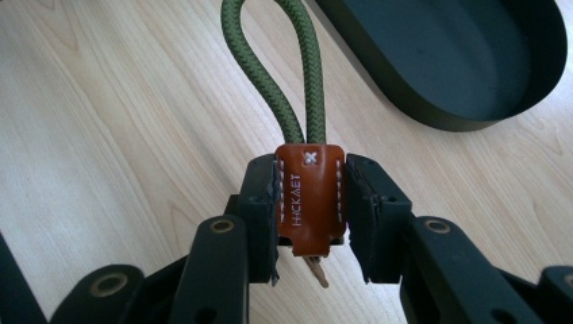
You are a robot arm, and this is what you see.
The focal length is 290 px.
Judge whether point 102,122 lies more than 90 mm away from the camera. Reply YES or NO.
YES

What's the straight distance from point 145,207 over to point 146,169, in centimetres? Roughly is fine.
3 cm

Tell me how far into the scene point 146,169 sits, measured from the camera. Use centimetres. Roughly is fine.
21 cm

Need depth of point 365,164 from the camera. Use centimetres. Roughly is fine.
10 cm

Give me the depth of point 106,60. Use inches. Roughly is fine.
9 in

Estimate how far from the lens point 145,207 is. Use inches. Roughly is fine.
8 in

